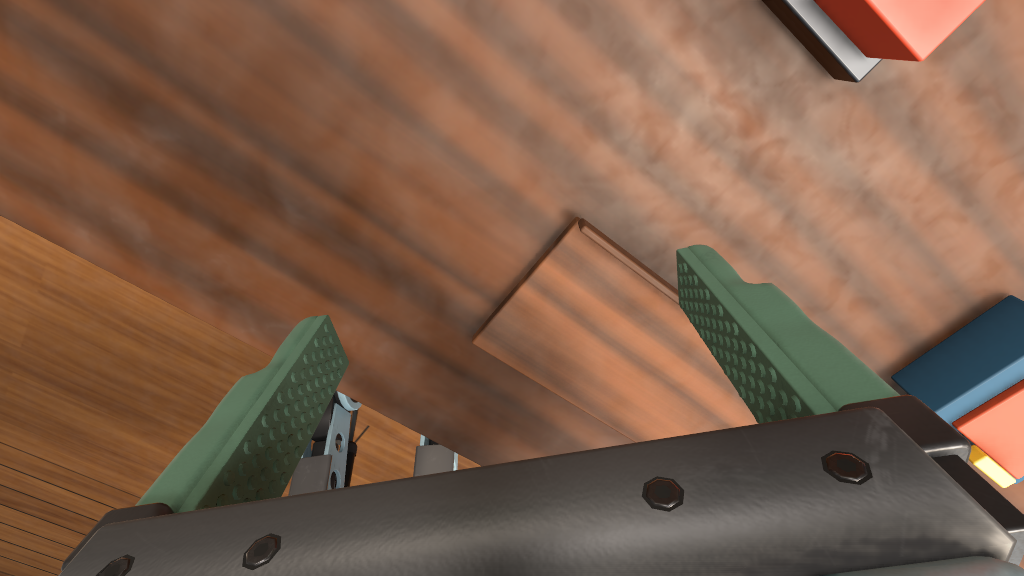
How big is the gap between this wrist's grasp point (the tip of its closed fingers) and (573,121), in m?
0.220

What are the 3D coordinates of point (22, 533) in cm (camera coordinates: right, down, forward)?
(-193.3, 97.0, 187.1)

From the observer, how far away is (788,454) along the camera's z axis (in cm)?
5.7

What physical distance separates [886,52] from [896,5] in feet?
0.113

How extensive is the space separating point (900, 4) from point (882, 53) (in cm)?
3.7

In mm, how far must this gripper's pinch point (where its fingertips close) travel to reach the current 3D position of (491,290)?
242

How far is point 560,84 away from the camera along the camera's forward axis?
1.043ft

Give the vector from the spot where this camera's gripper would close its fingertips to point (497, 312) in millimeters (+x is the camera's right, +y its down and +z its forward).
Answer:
(-9, 14, 239)

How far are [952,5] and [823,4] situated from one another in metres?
0.057

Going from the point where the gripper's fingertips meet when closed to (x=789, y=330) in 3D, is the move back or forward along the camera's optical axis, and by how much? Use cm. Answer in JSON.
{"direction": "back", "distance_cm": 5.5}

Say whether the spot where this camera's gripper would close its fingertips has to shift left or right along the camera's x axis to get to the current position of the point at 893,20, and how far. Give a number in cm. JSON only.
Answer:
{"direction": "right", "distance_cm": 19.4}

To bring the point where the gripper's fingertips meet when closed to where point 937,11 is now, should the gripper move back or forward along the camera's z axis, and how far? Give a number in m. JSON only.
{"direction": "forward", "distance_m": 0.083}

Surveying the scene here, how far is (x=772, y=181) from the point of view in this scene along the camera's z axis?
348 mm

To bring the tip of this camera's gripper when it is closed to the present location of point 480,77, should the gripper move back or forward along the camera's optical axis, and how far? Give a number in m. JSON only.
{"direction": "forward", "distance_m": 0.164}

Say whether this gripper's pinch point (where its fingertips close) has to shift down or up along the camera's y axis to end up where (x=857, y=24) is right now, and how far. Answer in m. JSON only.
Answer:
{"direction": "up", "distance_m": 0.151}

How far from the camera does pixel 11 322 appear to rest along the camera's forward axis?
4.572 feet

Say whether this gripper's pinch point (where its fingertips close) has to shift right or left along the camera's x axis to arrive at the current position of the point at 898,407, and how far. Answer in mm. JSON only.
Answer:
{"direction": "right", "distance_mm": 63}

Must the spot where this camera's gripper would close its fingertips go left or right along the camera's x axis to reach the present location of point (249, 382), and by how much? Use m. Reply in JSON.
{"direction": "left", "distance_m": 0.065}

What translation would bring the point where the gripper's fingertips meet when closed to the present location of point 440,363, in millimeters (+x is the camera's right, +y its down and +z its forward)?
(-62, 62, 278)

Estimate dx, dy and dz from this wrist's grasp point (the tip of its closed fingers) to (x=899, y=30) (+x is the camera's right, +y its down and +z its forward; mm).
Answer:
(199, -137, 87)
